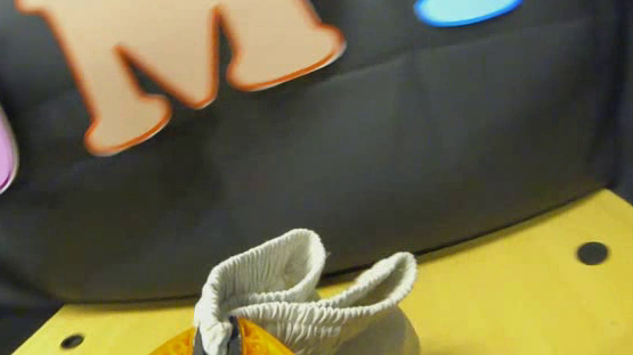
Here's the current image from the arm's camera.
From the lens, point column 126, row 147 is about 458 mm away.
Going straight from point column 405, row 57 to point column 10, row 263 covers 765 mm.
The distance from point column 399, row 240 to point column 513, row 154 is 233 mm.
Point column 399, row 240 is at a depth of 553 mm.
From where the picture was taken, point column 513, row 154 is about 512 mm away.
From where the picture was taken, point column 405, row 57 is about 450 mm away.
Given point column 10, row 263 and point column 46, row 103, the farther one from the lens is point column 10, row 263.
